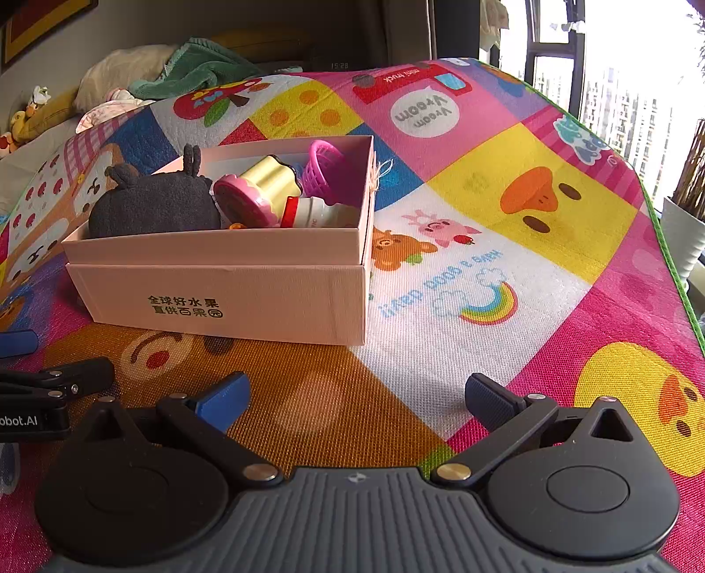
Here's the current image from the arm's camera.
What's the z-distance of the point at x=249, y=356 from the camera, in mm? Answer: 170 mm
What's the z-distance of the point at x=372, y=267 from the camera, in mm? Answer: 236 mm
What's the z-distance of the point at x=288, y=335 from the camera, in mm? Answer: 172 mm
